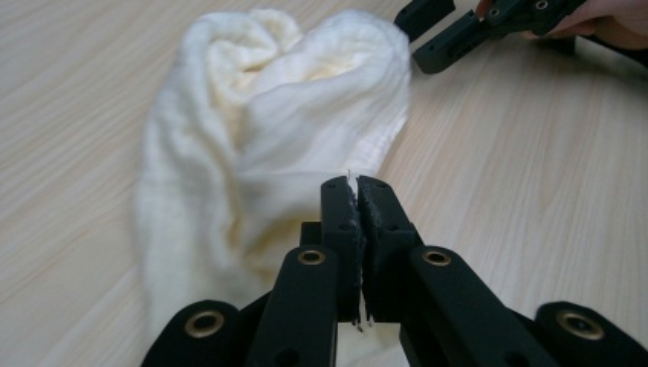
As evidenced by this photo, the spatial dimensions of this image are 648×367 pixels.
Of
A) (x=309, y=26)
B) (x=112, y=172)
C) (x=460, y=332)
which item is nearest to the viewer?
(x=460, y=332)

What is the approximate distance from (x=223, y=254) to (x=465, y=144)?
0.158 metres

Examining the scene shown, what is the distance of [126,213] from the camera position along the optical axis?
0.516 ft

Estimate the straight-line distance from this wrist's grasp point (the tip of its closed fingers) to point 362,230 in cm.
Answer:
2.5

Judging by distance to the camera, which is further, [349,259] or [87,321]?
[87,321]

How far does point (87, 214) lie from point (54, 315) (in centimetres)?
4.4

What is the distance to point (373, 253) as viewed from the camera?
3.13 inches

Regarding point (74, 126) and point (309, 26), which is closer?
point (74, 126)

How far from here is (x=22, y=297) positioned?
135mm

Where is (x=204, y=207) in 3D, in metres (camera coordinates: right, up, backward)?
(-0.051, -0.010, -0.141)

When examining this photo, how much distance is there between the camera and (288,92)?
0.143 metres

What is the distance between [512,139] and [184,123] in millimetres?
197

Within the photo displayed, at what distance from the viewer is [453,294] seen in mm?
61

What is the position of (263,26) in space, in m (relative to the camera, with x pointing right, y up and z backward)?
(-0.032, 0.083, -0.174)

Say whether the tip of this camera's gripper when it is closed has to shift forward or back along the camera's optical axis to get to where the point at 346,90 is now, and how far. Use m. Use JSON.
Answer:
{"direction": "forward", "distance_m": 0.047}

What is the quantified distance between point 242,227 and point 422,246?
82 millimetres

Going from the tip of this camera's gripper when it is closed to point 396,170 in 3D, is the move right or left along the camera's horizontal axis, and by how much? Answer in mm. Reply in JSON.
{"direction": "right", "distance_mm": 32}

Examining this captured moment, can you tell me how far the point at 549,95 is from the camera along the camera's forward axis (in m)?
0.242

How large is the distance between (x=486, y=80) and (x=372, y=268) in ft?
0.708

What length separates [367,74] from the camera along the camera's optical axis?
0.169 m

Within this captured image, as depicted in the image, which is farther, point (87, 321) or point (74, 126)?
point (74, 126)

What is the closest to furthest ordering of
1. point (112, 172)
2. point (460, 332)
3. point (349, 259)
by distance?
point (460, 332) → point (349, 259) → point (112, 172)

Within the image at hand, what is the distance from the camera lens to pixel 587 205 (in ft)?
0.646

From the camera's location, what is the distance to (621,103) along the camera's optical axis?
248mm

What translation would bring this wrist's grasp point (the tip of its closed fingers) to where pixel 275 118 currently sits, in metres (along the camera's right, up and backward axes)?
(-0.029, 0.034, -0.023)

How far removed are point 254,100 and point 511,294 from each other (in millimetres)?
154

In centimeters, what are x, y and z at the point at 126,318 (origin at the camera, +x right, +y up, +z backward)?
(-8.2, -5.6, -13.6)
